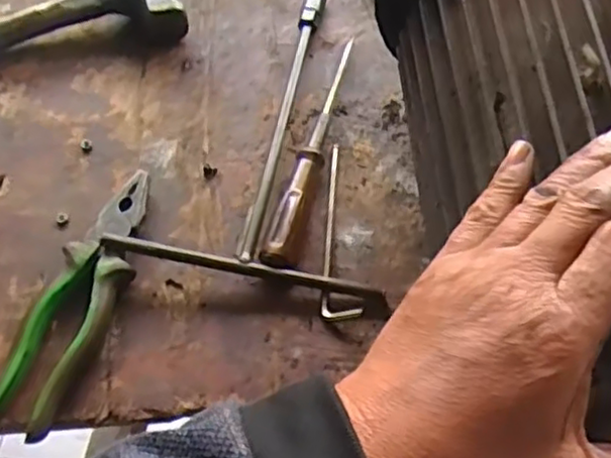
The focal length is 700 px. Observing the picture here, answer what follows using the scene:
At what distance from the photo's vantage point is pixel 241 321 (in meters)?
0.482

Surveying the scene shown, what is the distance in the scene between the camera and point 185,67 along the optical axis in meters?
0.607

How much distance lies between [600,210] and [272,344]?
0.856 ft

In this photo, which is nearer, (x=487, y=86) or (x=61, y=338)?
(x=487, y=86)

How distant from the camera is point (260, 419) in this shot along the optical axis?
267 millimetres

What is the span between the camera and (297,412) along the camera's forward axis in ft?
0.880

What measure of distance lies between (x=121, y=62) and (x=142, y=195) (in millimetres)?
160

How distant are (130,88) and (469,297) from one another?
16.52 inches

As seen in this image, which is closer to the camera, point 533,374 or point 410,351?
point 533,374

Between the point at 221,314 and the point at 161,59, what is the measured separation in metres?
0.254

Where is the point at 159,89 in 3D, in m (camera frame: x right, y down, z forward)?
(-0.123, -0.117, 0.595)

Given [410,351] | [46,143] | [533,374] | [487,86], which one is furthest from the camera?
[46,143]

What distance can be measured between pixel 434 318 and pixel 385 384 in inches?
1.29

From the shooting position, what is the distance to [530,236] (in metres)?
0.275

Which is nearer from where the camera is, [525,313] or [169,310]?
[525,313]

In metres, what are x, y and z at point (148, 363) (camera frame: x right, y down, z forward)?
(-0.103, 0.089, 0.466)

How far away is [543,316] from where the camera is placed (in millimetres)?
251

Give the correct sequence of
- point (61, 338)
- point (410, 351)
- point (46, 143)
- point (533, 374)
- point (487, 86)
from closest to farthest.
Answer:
point (533, 374) → point (410, 351) → point (487, 86) → point (61, 338) → point (46, 143)

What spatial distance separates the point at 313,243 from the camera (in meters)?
0.513

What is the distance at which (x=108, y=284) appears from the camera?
48.2cm

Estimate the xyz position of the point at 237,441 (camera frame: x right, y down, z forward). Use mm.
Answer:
(-24, 77, 255)

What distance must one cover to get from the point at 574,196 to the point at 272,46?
15.55 inches

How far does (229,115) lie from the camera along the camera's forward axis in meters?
0.576
